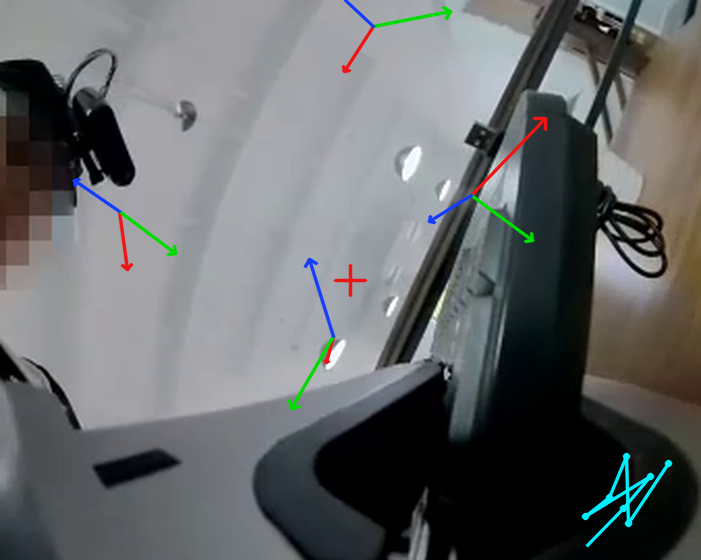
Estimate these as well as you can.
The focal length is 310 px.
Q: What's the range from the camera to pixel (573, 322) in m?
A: 0.061 meters, roughly.
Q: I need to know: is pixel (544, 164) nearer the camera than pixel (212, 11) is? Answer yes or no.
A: Yes.
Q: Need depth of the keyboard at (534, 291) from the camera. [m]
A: Roughly 0.064 meters.
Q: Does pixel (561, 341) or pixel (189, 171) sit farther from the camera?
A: That would be pixel (189, 171).
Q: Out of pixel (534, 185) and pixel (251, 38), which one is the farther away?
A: I'd go with pixel (251, 38).
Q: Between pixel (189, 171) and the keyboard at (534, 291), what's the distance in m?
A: They're about 3.511 meters apart.
